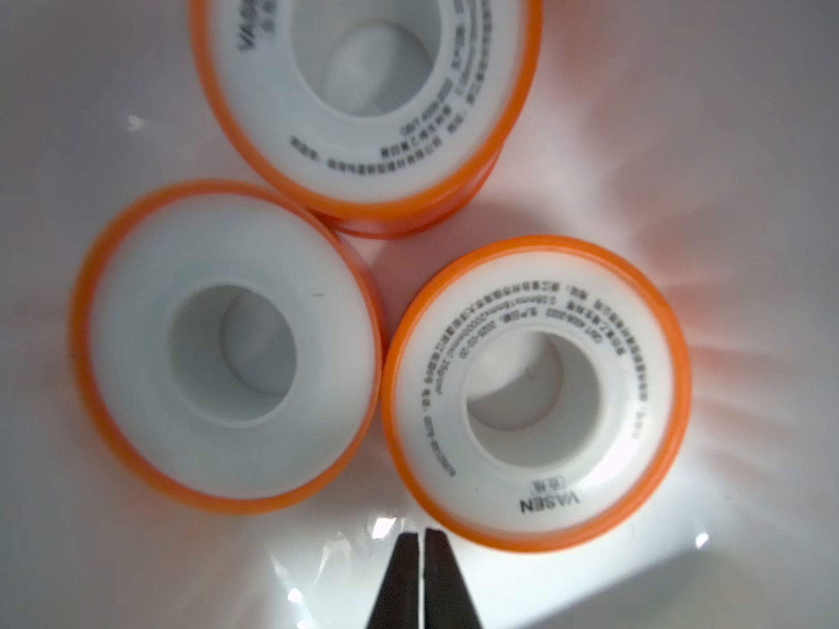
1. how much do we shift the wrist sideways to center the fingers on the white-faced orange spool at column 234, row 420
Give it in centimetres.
4.6 centimetres left
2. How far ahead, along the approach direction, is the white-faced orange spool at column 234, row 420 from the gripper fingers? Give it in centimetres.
roughly 0.6 centimetres
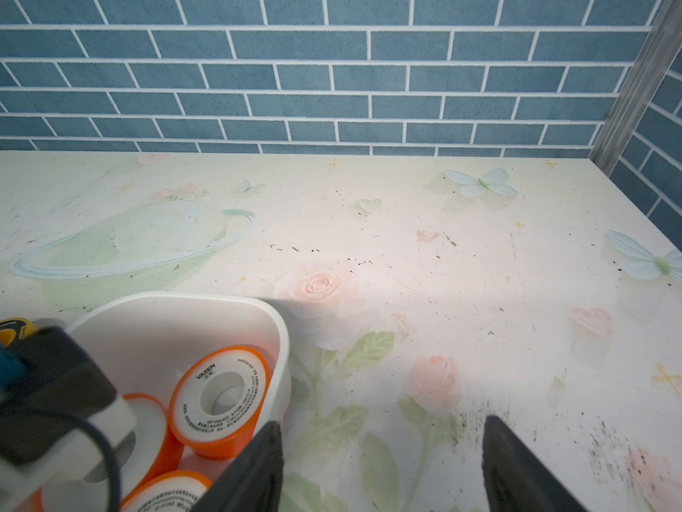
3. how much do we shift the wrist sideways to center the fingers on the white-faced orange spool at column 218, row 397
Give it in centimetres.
12.3 centimetres left
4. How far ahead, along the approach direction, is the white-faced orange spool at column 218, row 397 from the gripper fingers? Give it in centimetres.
roughly 9.5 centimetres
